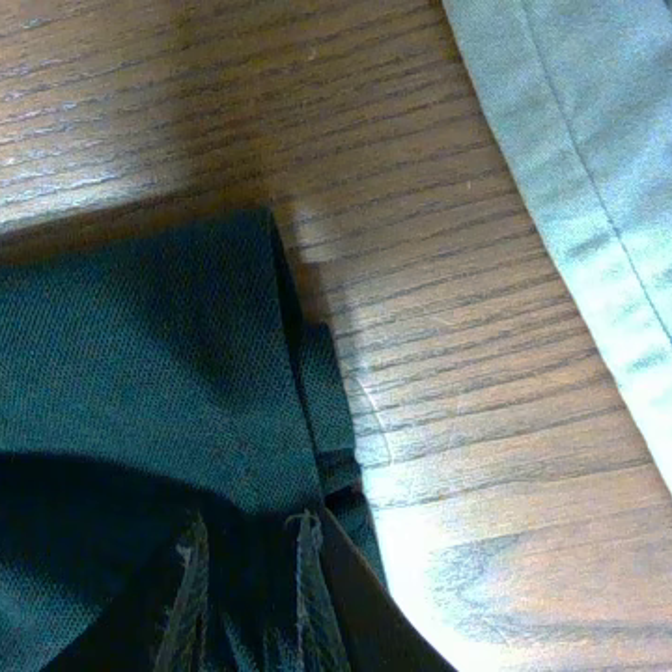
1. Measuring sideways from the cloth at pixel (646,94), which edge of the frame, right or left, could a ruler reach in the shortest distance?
Right.
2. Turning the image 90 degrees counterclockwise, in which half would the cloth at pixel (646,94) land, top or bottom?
Top.
